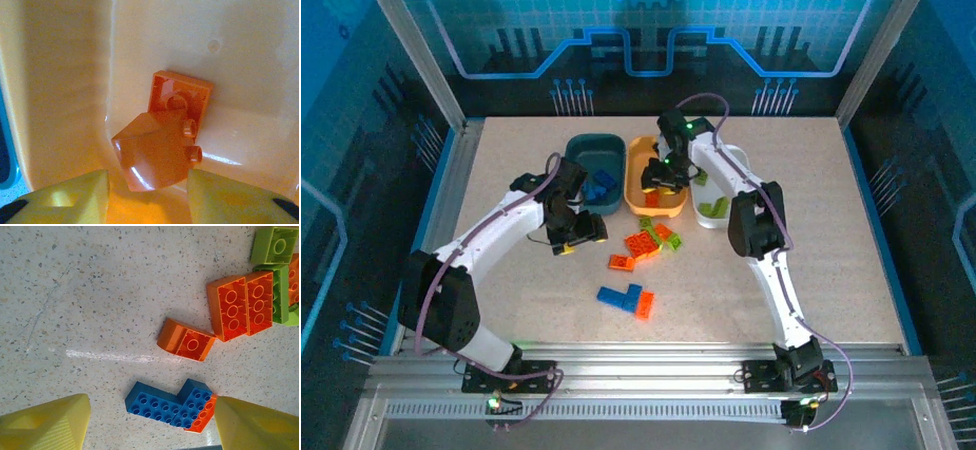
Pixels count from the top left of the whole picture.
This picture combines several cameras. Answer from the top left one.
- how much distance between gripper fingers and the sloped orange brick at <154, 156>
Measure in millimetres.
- approx 11 mm
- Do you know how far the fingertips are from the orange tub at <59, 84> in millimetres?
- approx 71 mm
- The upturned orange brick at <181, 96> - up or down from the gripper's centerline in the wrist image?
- Up, in the image.
